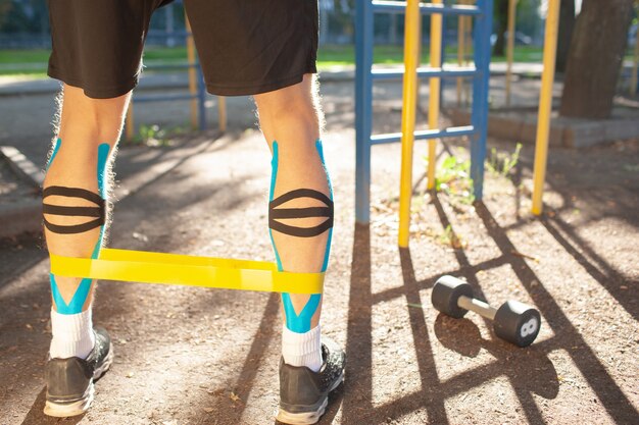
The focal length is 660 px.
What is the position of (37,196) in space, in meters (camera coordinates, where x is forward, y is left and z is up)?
(3.24, 1.39, 0.08)

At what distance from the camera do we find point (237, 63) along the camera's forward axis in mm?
1315

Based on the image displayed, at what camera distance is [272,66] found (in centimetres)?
131

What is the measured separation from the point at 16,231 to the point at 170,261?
1.68 m

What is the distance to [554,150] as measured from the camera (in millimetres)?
4887

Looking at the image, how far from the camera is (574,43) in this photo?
563 centimetres

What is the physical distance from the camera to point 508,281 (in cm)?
240

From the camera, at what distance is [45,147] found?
5.18 m

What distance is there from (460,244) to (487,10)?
1.24 metres

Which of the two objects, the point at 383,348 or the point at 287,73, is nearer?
the point at 287,73

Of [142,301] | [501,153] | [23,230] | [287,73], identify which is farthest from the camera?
[501,153]

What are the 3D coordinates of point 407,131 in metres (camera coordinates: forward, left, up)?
(2.71, -0.36, 0.33)

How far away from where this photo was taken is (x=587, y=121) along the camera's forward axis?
531 cm

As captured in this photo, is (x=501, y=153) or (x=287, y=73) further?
(x=501, y=153)

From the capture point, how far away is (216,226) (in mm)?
3133

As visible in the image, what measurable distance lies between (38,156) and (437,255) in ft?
11.0

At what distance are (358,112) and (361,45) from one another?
1.01 ft

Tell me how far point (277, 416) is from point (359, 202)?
1.69 m

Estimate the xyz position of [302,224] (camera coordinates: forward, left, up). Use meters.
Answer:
(1.43, 0.04, -0.03)

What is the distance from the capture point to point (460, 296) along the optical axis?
2031mm

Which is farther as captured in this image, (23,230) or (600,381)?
(23,230)

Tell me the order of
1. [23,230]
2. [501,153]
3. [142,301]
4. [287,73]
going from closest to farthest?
1. [287,73]
2. [142,301]
3. [23,230]
4. [501,153]

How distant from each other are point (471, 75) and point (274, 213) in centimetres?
216
